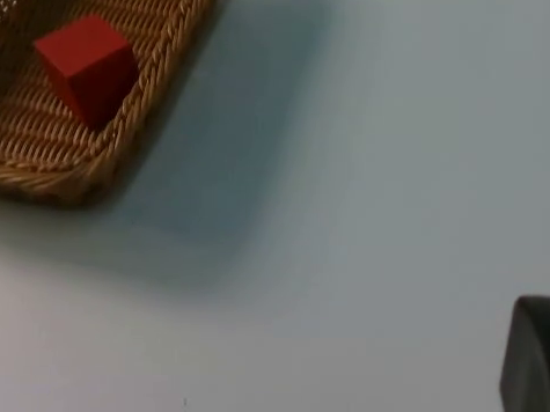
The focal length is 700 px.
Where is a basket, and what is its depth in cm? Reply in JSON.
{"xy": [178, 30], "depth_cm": 51.5}
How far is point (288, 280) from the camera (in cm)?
43.7
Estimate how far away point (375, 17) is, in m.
0.591
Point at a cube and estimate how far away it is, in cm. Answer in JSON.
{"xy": [87, 67], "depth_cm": 48.6}
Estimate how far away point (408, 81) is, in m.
0.543
